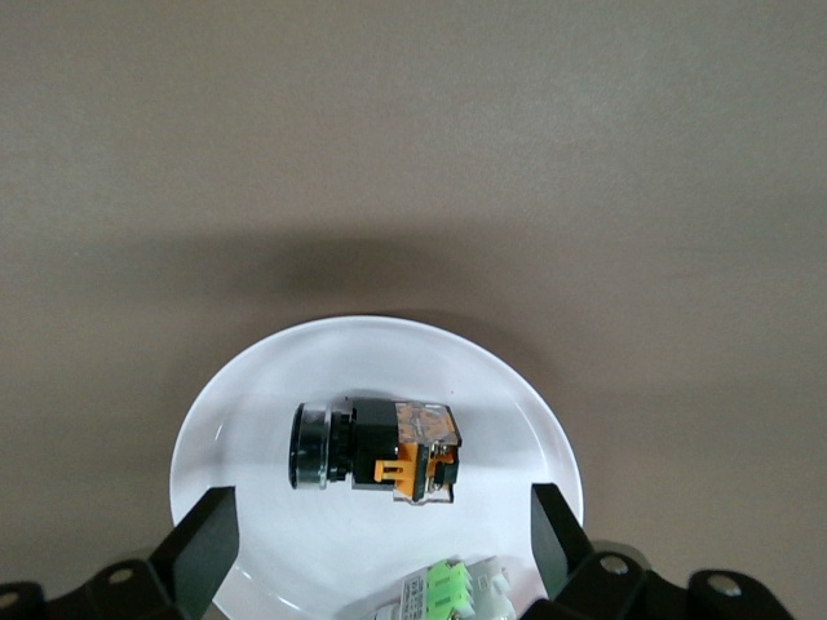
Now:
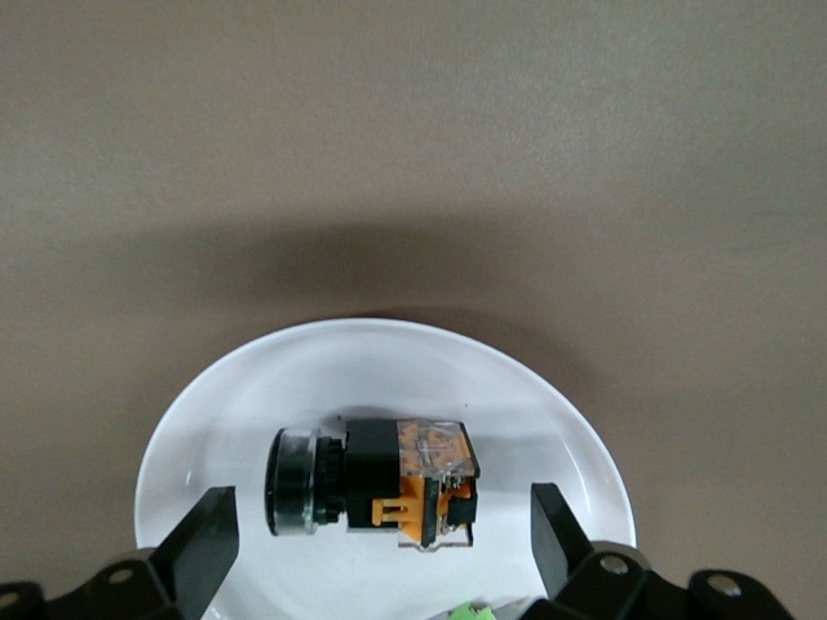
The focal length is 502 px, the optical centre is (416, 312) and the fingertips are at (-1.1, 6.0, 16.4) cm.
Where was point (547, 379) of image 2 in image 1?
[520, 373]
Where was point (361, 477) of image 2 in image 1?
[366, 442]
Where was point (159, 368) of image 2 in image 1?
[196, 352]
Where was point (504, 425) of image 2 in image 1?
[482, 409]
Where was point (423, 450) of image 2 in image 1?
[416, 424]
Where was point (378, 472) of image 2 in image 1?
[381, 439]
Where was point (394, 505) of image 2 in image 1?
[392, 466]
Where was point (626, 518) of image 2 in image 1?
[576, 487]
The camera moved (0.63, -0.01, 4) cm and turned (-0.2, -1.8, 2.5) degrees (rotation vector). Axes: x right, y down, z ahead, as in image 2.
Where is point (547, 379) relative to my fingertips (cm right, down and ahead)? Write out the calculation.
In image 1: (520, 373)
Lens distortion: small
Corrected for the turn = (520, 373) rotated by (0.2, 1.8, -2.5) degrees = (539, 367)
Shift in y = 367 - 379 = -12 px
Pixels from centre = 367 - 312 = 55 px
Depth = (focal length × move down - pixels from centre × move ahead) / shift = (502 × (-0.01) - 55 × 4) / (-12) = (-5.02 - 220) / (-12) = -225.02 / (-12) = 18.8 cm
Right of the camera = (x - centre x) × depth / focal length = (547 - 416) × 18.8 / 502 = 4.9 cm
Down from the camera = (y - centre y) × depth / focal length = (379 - 312) × 18.8 / 502 = 2.5 cm
From the fingertips = (right, down, depth) - fingertips = (4.9, 2.5, 18.8) - (-1.1, 6.0, 16.4) = (6.0, -3.5, 2.4) cm
Is that point where the fingertips would close? no
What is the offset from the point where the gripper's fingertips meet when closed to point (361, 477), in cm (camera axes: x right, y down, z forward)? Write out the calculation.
In image 1: (366, 442)
Lens distortion: small
Corrected for the turn = (366, 442) rotated by (0.2, 1.8, -2.5) degrees = (388, 442)
Shift in y = 442 - 477 = -35 px
Pixels from centre = 442 - 312 = 130 px
Depth = (focal length × move down - pixels from centre × move ahead) / shift = (502 × (-0.01) - 130 × 4) / (-35) = (-5.02 - 520) / (-35) = -525.02 / (-35) = 15.0 cm
Right of the camera = (x - centre x) × depth / focal length = (361 - 416) × 15.0 / 502 = -1.6 cm
Down from the camera = (y - centre y) × depth / focal length = (477 - 312) × 15.0 / 502 = 4.9 cm
From the fingertips = (right, down, depth) - fingertips = (-1.6, 4.9, 15.0) - (-1.1, 6.0, 16.4) = (-0.5, -1.1, -1.4) cm
Is that point where the fingertips would close? maybe
